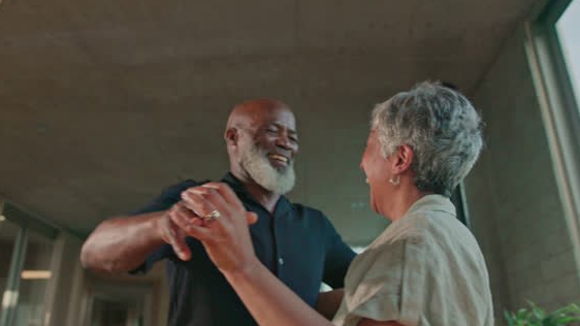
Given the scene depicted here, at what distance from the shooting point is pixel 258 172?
5.09ft

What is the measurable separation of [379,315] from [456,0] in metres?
2.48

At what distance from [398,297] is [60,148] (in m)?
4.44

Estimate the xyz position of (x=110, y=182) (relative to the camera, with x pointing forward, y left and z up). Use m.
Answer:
(5.45, 1.89, -0.20)

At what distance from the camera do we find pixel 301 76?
138 inches

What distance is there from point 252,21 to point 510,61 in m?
1.54

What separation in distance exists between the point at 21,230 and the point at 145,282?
269cm

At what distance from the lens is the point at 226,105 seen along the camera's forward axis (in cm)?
389

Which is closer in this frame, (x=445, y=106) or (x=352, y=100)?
(x=445, y=106)

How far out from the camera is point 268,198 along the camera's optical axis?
5.10 feet

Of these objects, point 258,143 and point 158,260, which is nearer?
point 158,260

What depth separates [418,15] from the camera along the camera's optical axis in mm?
2921

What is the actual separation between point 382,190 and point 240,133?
2.49 feet

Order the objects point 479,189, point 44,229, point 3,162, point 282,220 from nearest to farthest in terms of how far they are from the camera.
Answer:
point 282,220
point 479,189
point 3,162
point 44,229

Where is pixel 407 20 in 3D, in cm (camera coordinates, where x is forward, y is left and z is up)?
(296, -67, 81)

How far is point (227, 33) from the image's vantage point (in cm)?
307

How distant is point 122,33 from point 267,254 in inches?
86.4

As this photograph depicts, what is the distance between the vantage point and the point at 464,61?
11.0 feet

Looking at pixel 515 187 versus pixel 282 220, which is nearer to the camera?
pixel 282 220

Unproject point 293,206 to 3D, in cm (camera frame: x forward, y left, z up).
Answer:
(155, -1, -13)

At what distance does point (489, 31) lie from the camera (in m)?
3.04

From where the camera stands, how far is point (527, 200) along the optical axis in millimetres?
2889

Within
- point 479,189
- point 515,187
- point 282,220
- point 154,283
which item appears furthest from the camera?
point 154,283
